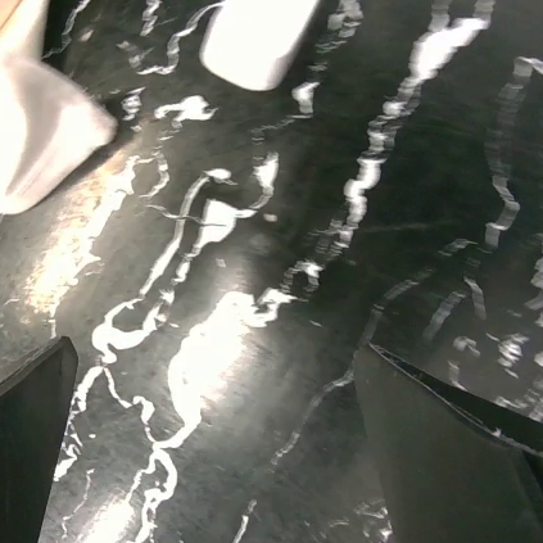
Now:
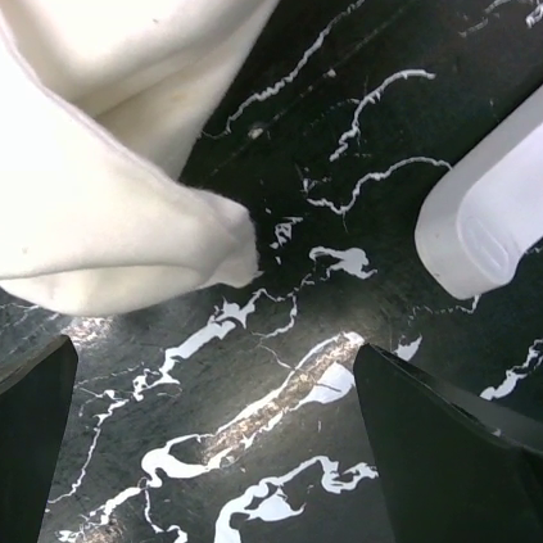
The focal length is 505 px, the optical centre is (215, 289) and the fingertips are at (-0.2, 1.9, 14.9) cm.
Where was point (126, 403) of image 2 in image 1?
[67, 290]
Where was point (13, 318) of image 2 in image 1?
out of view
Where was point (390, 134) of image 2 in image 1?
out of view
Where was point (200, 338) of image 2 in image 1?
[103, 214]
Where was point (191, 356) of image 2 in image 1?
[101, 232]
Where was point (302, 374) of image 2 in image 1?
[190, 220]
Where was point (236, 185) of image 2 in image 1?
[87, 80]
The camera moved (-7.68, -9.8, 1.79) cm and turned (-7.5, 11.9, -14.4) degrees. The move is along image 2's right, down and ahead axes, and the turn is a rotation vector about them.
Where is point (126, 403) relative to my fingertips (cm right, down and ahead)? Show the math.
Same point in image 1: (67, 290)
Lens distortion: small
With the camera's turn undone = (67, 290) rotated by (7.5, -11.9, 14.4) degrees = (-44, 166)
Disparity in y = 166 - 403 = -237 px
Pixels from centre = 166 - 289 = -123 px
Depth = (focal length * move down - pixels from centre * move ahead) / disparity = (505 * (-9.8) - (-123) * 1.79) / (-237) = (-4949 - (-220.17)) / (-237) = -4728.83 / (-237) = 20.0 cm
Right of the camera = (x - centre x) * depth / focal length = (126 - 215) * 20.0 / 505 = -3.5 cm
Down from the camera = (y - centre y) * depth / focal length = (403 - 289) * 20.0 / 505 = 4.5 cm
Offset = (right, down, depth) - fingertips = (-3.5, 4.5, 20.0) - (-0.2, 1.9, 14.9) = (-3.3, 2.6, 5.1) cm
Would closing now pinch that exact spot? no
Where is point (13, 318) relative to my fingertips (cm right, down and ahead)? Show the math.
Same point in image 1: out of view, so can't triangulate
Depth by eye ~ 19.0 cm
Right of the camera = (x - centre x) * depth / focal length = (13 - 215) * 19.0 / 505 = -7.6 cm
Down from the camera = (y - centre y) * depth / focal length = (318 - 289) * 19.0 / 505 = 1.1 cm
Offset = (right, down, depth) - fingertips = (-7.6, 1.1, 19.0) - (-0.2, 1.9, 14.9) = (-7.4, -0.8, 4.1) cm
Would closing now pinch that exact spot? no
